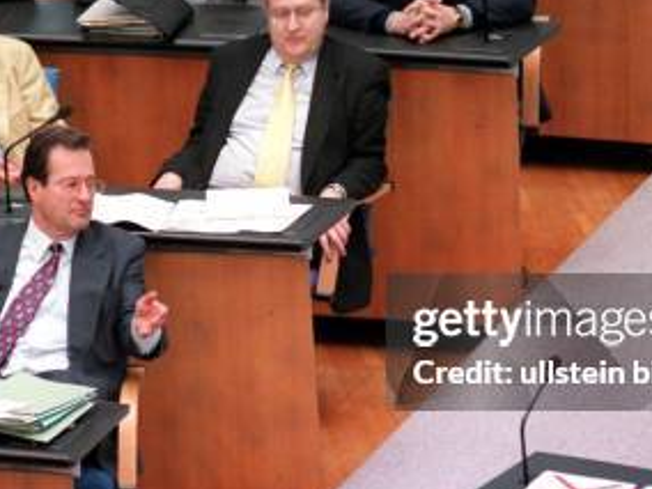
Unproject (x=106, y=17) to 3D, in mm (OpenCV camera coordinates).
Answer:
(-574, -596, 15075)

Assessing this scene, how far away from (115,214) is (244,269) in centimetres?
44

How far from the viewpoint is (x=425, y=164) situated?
1478 cm

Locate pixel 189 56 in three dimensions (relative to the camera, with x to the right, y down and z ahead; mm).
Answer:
(-356, -491, 15016)

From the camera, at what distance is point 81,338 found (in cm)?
1257

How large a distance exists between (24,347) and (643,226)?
10.9ft

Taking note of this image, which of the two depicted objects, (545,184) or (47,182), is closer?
(47,182)

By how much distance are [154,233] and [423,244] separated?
6.50 ft

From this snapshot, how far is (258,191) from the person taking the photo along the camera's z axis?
13.5 m

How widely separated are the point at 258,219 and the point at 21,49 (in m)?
1.42

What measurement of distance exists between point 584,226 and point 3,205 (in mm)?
2971

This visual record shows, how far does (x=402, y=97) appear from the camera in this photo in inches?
580

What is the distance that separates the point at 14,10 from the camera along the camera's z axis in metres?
15.6

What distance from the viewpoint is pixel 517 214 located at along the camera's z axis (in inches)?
580

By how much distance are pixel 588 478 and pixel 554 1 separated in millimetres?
5872

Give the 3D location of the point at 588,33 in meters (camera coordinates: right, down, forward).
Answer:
(0.76, -0.61, 16.57)

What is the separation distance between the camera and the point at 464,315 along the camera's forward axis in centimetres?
1507

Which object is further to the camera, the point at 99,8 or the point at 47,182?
the point at 99,8

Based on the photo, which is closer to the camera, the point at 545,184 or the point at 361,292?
the point at 361,292

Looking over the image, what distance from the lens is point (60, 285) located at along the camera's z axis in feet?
41.6

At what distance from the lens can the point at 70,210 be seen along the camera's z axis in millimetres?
12557
